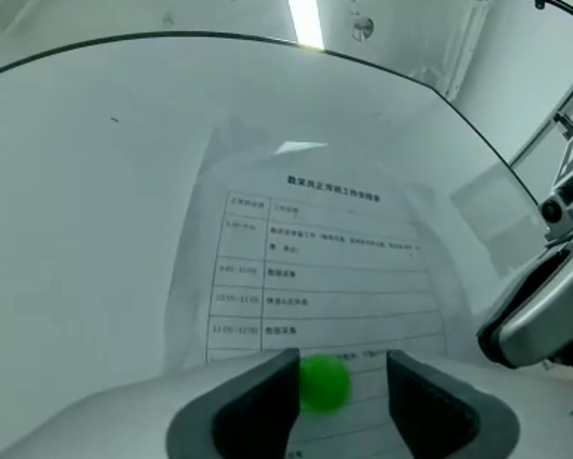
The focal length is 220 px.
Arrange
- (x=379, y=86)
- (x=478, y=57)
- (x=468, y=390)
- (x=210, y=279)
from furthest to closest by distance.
(x=478, y=57) → (x=379, y=86) → (x=210, y=279) → (x=468, y=390)

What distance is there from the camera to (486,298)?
145mm

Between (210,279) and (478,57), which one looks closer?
(210,279)

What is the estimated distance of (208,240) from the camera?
0.131m

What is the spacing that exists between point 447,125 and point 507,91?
2721mm

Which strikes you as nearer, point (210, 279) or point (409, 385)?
point (409, 385)

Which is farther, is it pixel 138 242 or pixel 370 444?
pixel 138 242

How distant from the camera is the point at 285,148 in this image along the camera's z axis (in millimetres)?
183

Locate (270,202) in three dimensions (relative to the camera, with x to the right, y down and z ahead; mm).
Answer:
(-11, -18, 153)

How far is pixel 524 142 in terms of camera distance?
1530mm

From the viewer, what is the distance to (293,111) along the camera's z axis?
216 millimetres

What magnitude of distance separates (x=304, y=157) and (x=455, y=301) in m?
0.172

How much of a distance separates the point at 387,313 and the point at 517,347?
7.7 cm

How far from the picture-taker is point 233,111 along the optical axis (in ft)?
0.639

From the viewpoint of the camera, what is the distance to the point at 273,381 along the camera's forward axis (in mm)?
82

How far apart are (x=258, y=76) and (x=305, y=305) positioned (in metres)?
0.257

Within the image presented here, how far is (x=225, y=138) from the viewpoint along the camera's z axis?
17.4cm

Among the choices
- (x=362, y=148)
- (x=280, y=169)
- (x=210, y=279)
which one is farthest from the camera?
(x=362, y=148)

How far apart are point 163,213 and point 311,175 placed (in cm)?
10.6

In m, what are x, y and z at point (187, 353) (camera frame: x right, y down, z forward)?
(-0.052, 0.060, 0.103)

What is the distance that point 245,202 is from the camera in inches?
5.87

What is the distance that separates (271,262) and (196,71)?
233 millimetres

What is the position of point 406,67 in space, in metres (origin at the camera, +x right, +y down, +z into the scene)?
(1.367, -2.082, 2.190)
